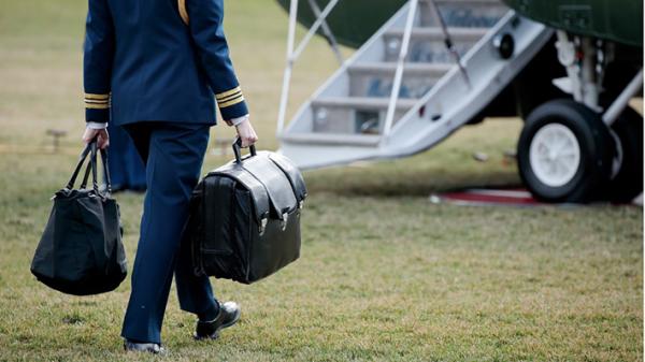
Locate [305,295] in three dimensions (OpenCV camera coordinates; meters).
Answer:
(-0.09, 0.60, 13.58)

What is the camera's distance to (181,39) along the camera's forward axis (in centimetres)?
1038

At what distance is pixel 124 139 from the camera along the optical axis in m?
22.2

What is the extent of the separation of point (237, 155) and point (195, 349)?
36.7 inches

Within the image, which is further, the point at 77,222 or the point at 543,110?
the point at 543,110

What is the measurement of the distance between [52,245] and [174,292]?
357 cm

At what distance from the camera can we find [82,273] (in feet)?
33.5

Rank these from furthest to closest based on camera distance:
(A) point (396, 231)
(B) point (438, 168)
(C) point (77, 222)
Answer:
(B) point (438, 168) > (A) point (396, 231) > (C) point (77, 222)

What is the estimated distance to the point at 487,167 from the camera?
2753 centimetres

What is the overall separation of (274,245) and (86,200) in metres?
0.80

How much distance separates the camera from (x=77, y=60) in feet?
184

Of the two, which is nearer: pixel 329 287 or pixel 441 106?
pixel 329 287

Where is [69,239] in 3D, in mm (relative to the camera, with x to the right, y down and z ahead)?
(-1000, 229, 10242)

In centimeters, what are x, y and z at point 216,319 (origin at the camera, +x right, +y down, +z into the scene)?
(-46, 60, 1127)

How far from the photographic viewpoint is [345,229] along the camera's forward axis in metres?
18.4

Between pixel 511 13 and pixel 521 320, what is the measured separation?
979 centimetres

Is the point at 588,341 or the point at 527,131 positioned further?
the point at 527,131

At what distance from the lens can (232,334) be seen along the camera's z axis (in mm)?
11687

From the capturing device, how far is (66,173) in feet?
80.6

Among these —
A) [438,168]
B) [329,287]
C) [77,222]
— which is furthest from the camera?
[438,168]

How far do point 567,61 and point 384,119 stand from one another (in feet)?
6.44

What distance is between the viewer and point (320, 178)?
2508 cm

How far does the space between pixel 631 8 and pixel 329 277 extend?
16.4 feet
